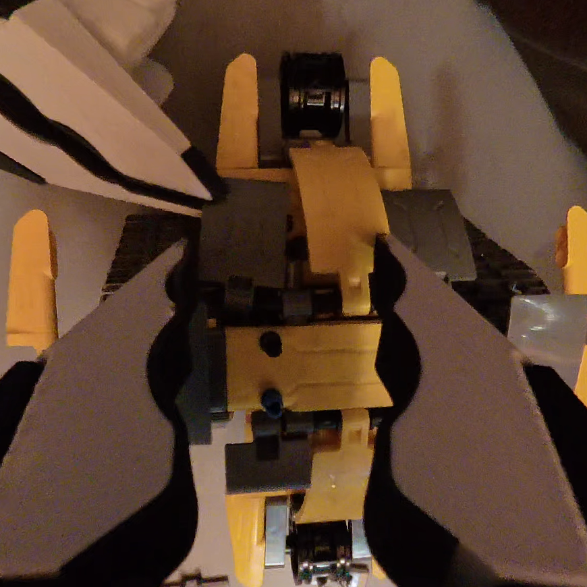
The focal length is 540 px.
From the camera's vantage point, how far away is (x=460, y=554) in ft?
0.21

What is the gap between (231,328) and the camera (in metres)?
0.15

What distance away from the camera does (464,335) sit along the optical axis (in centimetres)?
10.1

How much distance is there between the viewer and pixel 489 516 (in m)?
0.07

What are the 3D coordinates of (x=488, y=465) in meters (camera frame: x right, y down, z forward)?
(0.027, 0.024, 0.076)

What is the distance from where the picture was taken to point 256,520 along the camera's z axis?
0.18 metres

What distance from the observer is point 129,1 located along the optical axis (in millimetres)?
159

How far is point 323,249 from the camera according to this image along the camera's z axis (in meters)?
0.15

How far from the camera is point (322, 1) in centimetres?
26.1

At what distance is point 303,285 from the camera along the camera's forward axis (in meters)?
0.15
